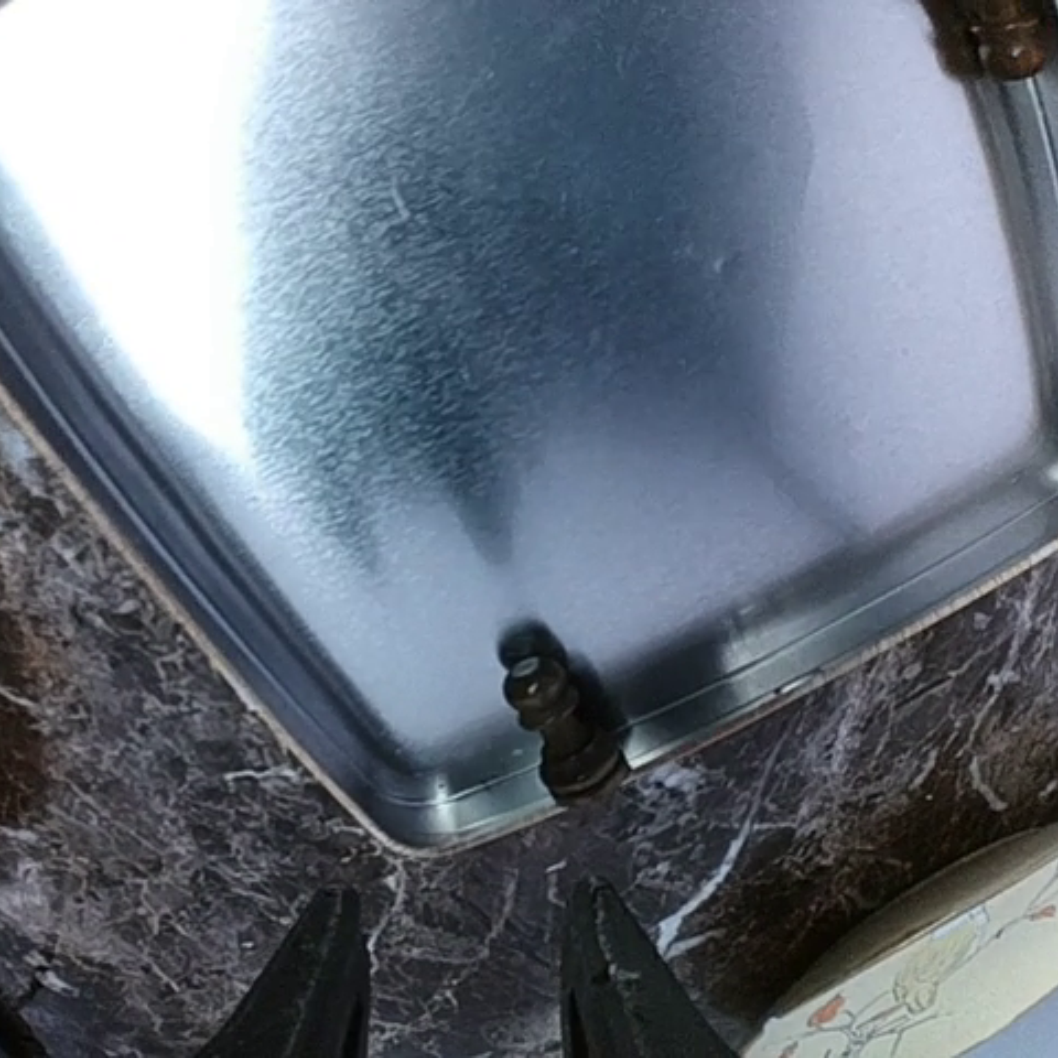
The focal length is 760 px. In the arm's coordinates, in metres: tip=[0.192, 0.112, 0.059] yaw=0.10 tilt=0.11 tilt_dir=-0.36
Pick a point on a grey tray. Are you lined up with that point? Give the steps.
Grey tray: at (682, 336)
Where the gripper would land: (438, 689)
Gap right in the picture ~ 0.038 m
Gap up in the picture ~ 0.065 m
Picture right, in the arm's axes = (cos(yaw), sin(yaw)) = (cos(0.10), sin(0.10)) = (0.995, 0.100)
Picture up, in the arm's axes = (-sin(yaw), cos(yaw)) = (-0.100, 0.995)
Move = gap right * picture right + gap up * picture up = 0.038 * (0.995, 0.100) + 0.065 * (-0.100, 0.995) = (0.031, 0.068) m
Goal = tip + move = (0.192, 0.112) + (0.031, 0.068) = (0.223, 0.180) m
Distance to move = sqrt(0.031**2 + 0.068**2) = 0.075 m
Lined up (within 0.02 m)? 0.075 >= 0.02, so no
